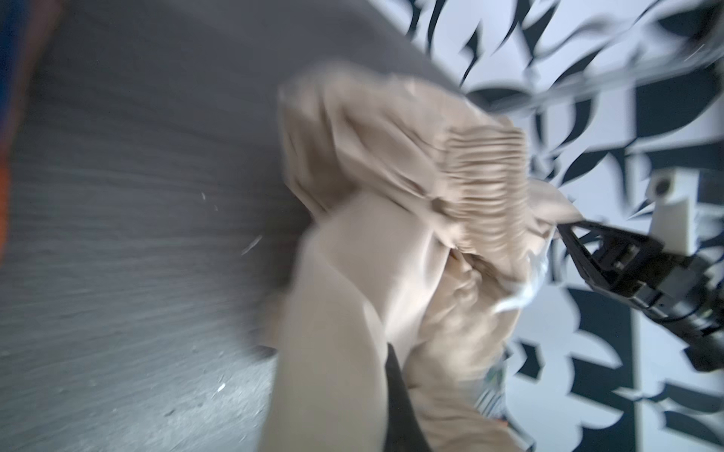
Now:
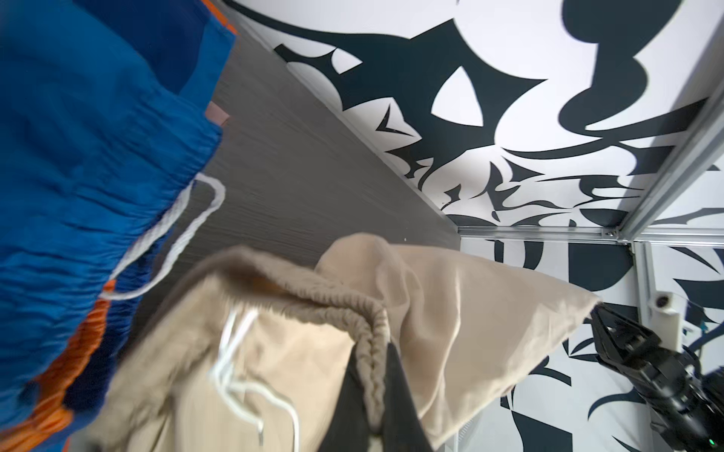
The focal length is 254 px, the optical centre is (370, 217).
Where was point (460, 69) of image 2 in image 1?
out of view
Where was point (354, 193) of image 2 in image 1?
[338, 35]
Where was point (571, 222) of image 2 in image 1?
[630, 57]
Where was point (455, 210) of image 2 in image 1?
[479, 80]
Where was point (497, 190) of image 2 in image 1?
[525, 25]
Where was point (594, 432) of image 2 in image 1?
hidden
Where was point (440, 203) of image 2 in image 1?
[461, 70]
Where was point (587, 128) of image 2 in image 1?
out of view
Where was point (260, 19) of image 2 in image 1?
out of view
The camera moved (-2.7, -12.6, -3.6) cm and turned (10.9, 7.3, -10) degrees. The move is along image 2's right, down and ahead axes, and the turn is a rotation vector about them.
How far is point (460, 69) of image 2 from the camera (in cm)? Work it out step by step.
Same point in image 1: out of view, so can't triangulate
Depth ≈ 30.1 cm
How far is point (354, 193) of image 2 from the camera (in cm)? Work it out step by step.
Same point in image 1: (338, 35)
Lens distortion: small, but non-square pixels can throw off triangulation
Depth ≈ 39.4 cm
